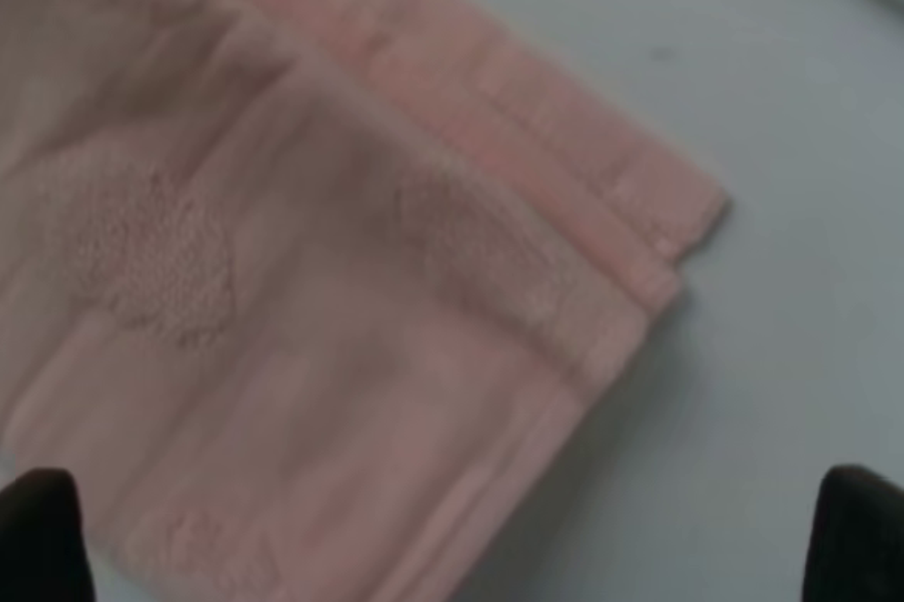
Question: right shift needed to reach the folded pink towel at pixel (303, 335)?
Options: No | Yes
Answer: No

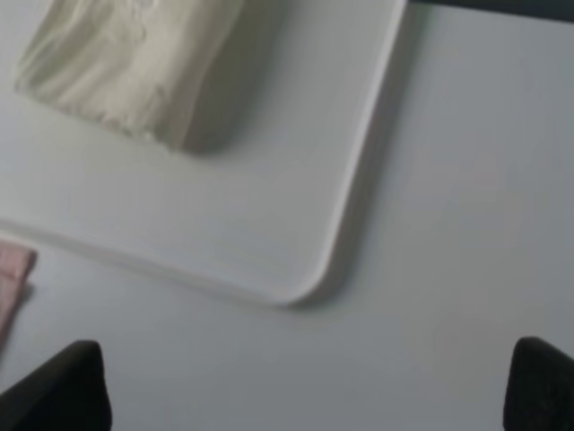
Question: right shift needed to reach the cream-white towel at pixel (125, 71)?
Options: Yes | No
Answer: No

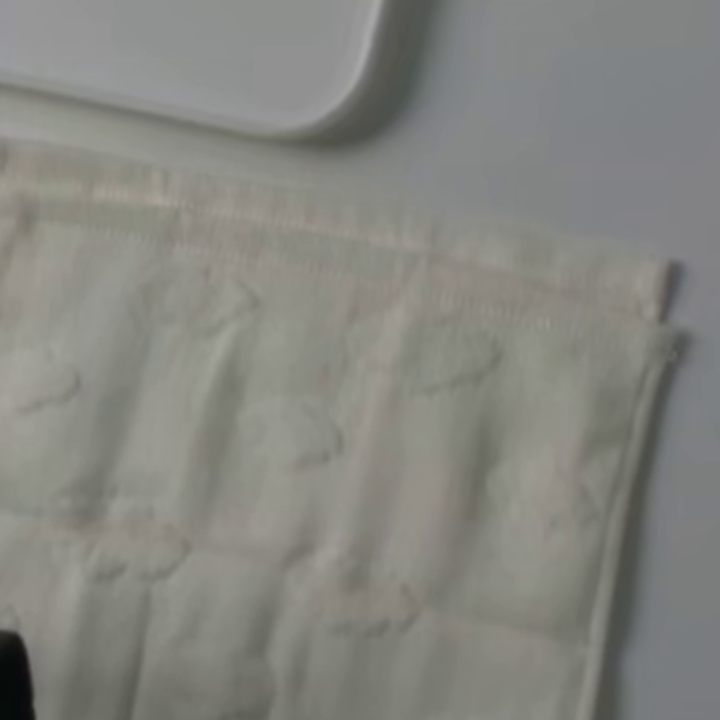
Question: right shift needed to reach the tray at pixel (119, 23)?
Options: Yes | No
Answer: No

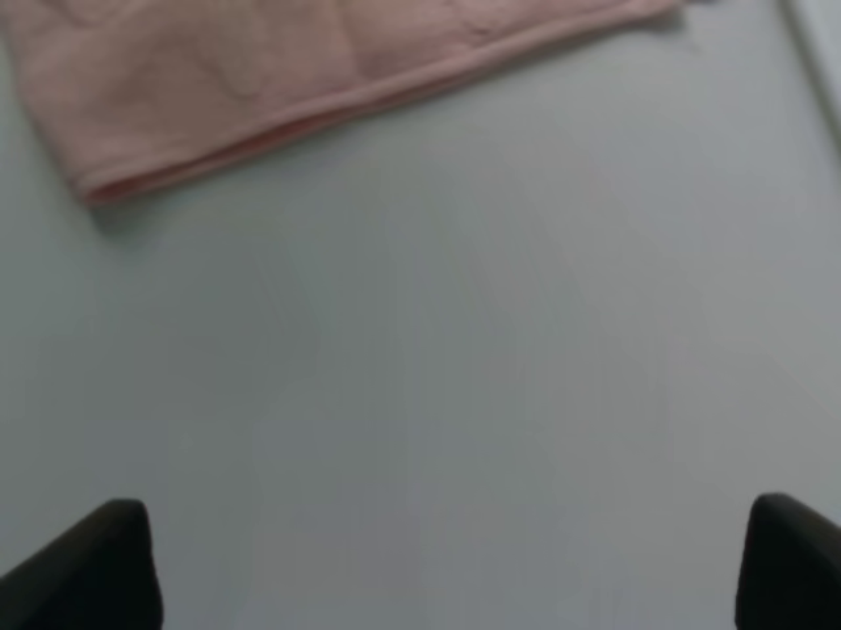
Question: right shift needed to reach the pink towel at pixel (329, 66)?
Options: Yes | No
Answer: No

